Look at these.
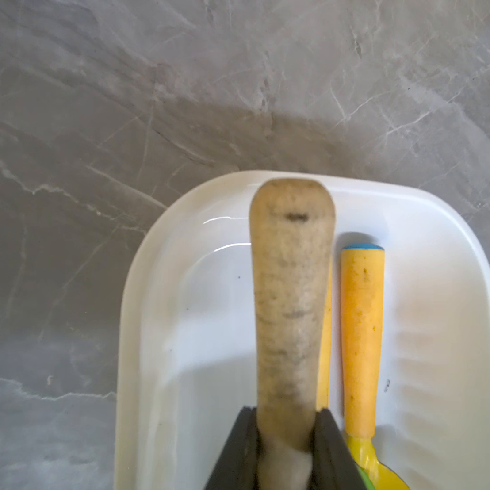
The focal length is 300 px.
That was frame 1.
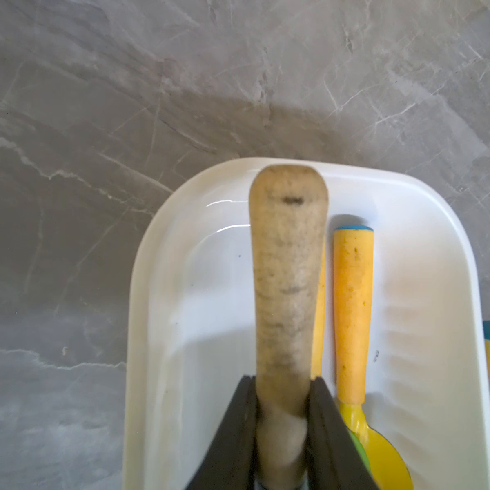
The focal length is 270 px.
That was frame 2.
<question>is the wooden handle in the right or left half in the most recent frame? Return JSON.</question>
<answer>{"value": "right"}</answer>
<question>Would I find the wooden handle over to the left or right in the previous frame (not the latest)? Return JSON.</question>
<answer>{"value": "right"}</answer>
